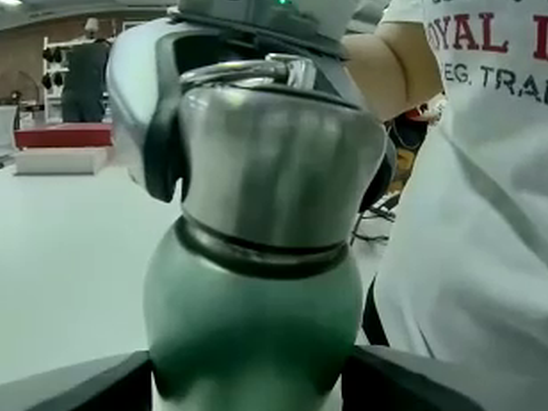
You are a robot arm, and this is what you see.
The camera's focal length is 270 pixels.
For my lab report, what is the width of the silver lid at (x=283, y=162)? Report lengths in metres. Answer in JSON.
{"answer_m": 0.041}
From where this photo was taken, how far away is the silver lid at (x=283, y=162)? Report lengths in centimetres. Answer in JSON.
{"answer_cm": 5.0}
